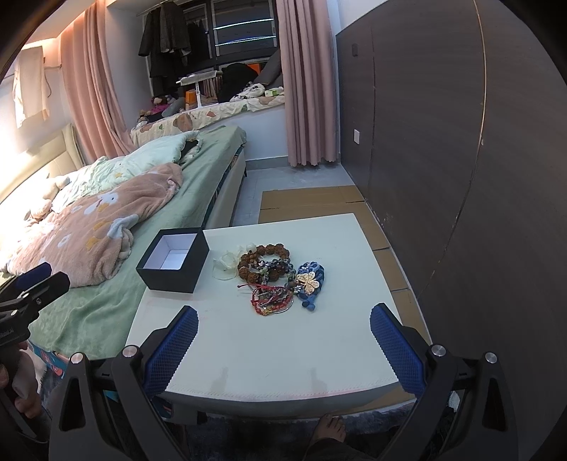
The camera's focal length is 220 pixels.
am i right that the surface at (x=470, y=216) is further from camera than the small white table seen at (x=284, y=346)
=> yes
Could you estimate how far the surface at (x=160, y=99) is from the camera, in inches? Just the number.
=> 75.6
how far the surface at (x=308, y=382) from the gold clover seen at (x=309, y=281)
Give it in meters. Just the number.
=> 0.157
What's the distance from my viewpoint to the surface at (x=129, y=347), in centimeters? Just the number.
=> 6.3
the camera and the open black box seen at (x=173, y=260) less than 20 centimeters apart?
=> no
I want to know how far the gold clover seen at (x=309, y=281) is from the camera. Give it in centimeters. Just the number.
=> 34.0
